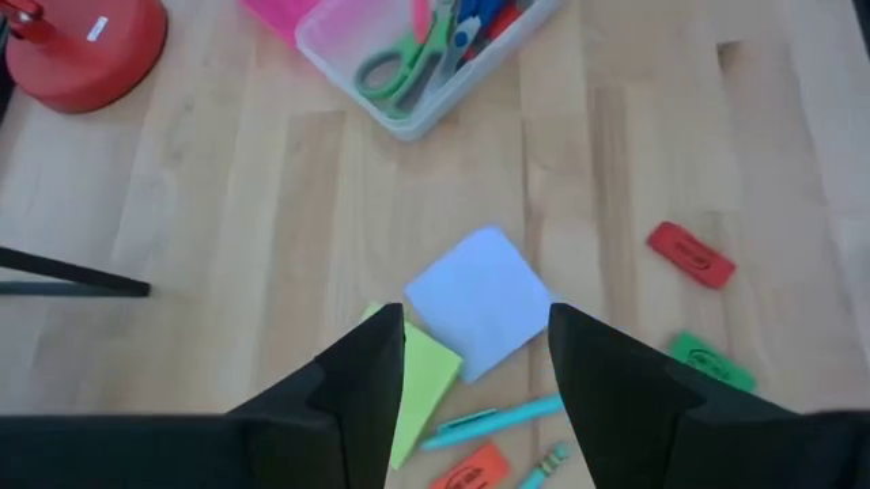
- You're looking through the wrist camera. How would you move to aim straight at the green block located at (693,352)?
A. left 5.5 inches, down 3.5 inches
B. right 5.5 inches, up 3.5 inches
C. right 5.5 inches, down 3.5 inches
D. left 5.5 inches, up 3.5 inches
- C. right 5.5 inches, down 3.5 inches
- Identify the one nearer the gripper fingertips: the teal pen located at (472,427) or the red block located at (702,262).
A. the teal pen
B. the red block
- A. the teal pen
